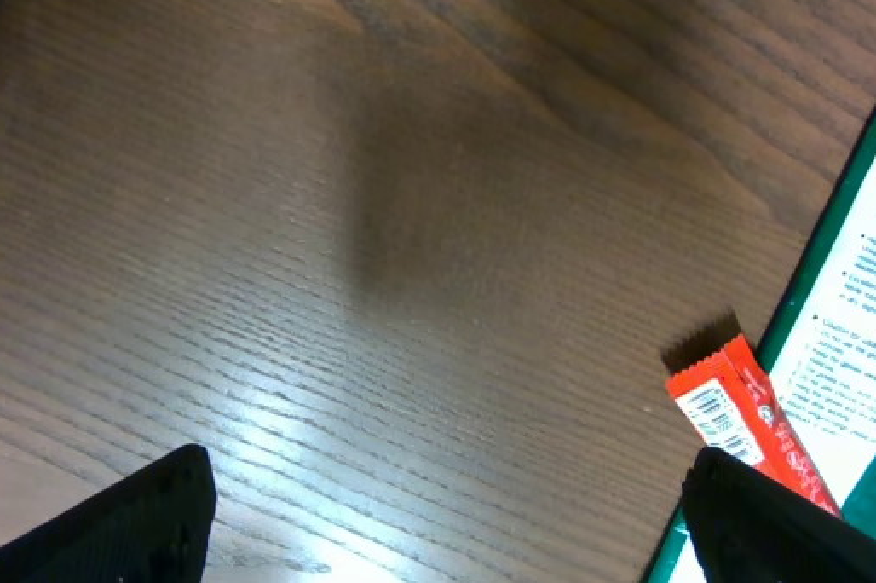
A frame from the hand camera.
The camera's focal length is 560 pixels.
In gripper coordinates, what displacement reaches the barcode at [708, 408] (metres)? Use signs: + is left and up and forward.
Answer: (-0.092, -0.052, 0.083)
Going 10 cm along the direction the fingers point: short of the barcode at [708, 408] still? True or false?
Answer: False.
